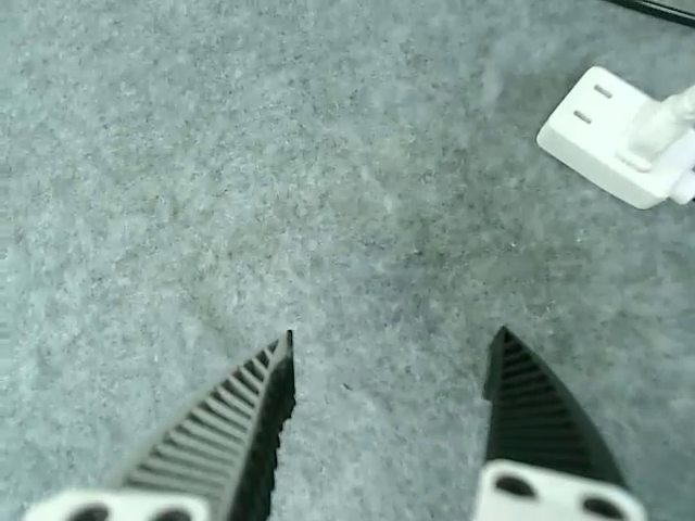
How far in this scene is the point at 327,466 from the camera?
19.2 centimetres

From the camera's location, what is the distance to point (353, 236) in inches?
8.11

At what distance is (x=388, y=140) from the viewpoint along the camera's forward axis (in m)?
0.210

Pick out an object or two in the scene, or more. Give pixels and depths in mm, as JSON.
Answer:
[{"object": "white socket block", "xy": [614, 136], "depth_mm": 172}]

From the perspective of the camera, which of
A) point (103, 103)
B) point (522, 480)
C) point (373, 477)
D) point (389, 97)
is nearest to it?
point (522, 480)

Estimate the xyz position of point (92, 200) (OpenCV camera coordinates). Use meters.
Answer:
(-0.120, -0.029, 0.235)

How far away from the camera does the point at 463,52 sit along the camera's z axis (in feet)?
0.692

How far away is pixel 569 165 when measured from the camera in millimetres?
191

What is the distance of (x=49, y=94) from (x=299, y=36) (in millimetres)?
134

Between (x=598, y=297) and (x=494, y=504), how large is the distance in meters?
0.135

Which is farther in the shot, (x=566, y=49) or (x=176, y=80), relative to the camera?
(x=176, y=80)

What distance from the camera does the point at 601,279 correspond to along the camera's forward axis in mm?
184

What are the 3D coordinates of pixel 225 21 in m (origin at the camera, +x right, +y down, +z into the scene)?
(-0.058, -0.116, 0.238)

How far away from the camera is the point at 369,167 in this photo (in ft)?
0.689

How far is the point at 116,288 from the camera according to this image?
22.4 cm

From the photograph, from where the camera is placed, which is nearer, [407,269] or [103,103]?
[407,269]

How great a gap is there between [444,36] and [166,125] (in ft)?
0.439

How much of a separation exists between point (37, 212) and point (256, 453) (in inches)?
8.26
